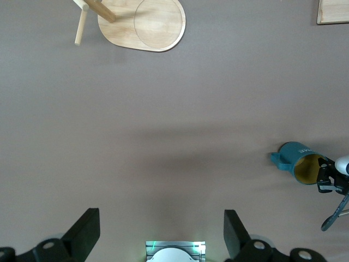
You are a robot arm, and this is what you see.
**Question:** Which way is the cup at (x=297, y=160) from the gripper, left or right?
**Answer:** right

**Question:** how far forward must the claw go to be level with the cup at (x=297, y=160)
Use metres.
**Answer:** 0.320

